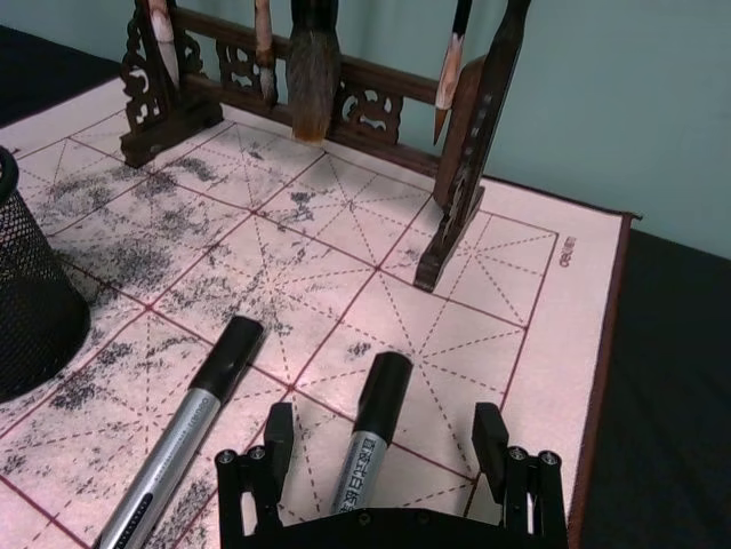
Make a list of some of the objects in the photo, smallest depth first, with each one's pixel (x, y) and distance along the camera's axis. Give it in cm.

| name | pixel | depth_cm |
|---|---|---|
| black and silver marker | [382, 397] | 21.2 |
| black and silver marker | [214, 384] | 21.2 |
| black mesh pen holder | [45, 320] | 21.4 |
| calligraphy brush | [448, 81] | 23.2 |
| calligraphy brush | [314, 60] | 24.8 |
| wooden brush rack | [370, 97] | 28.1 |
| calligraphy brush | [265, 58] | 28.1 |
| calligraphy brush | [162, 29] | 29.8 |
| white calligraphy practice mat | [321, 247] | 30.3 |

